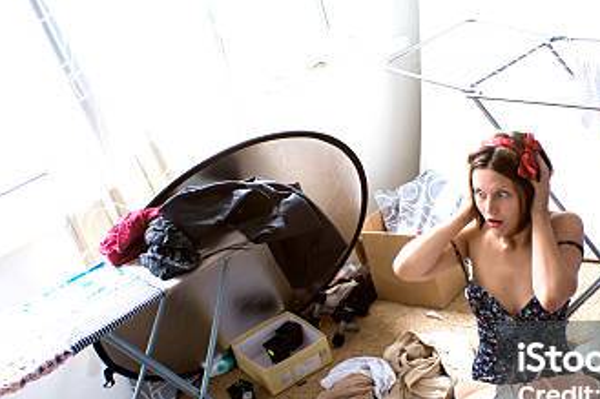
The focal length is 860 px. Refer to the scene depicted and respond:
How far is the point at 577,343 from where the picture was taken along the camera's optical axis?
8.55 feet

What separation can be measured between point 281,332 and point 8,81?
1111 millimetres

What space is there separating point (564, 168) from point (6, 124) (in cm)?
183

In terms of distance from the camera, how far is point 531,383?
1.92 metres

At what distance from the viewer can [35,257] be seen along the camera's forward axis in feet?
8.39

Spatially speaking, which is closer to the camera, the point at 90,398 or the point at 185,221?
the point at 185,221

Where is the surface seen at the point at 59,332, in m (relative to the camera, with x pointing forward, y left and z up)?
(1.91, 0.51, -0.29)

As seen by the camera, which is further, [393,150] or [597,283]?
[393,150]

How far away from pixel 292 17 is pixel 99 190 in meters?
0.98

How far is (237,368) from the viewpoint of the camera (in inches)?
114

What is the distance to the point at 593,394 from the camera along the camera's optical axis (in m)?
1.91

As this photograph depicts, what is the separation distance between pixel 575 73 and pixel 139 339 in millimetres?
1489

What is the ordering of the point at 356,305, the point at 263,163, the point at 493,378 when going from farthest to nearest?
the point at 356,305 → the point at 263,163 → the point at 493,378

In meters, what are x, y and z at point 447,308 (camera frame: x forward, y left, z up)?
(2.99, -0.52, -0.38)

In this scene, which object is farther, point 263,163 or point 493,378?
point 263,163

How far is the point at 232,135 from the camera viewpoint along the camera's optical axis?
2.92 metres

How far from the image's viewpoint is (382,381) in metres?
2.62

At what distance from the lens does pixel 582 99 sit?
2524 mm

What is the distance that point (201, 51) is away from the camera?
2.81 metres

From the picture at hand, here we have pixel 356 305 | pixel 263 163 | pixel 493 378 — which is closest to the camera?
pixel 493 378

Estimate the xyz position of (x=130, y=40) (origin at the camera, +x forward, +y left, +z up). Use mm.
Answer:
(2621, 488, 459)

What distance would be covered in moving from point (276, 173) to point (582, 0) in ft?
4.19

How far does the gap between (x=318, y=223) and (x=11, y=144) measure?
956 mm
